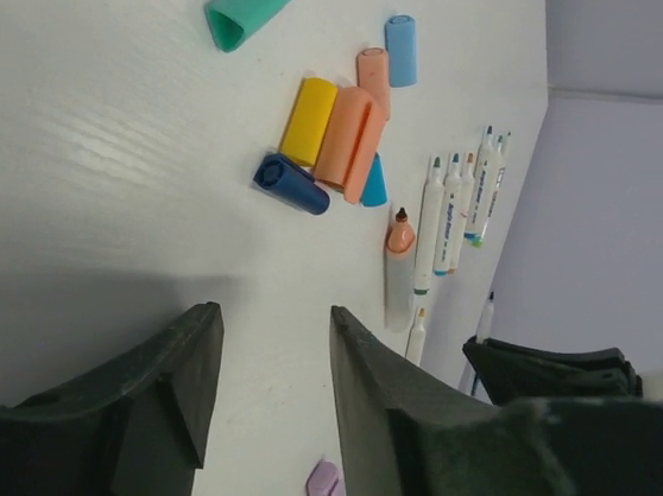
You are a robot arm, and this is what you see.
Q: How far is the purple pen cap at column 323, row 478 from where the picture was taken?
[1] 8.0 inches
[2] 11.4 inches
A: 2
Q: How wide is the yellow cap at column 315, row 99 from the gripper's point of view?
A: 0.5 inches
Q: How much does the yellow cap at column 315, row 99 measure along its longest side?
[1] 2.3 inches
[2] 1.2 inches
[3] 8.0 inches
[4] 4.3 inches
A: 2
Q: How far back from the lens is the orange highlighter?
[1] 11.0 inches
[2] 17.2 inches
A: 1
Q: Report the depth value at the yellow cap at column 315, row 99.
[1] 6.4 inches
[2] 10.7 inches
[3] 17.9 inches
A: 1
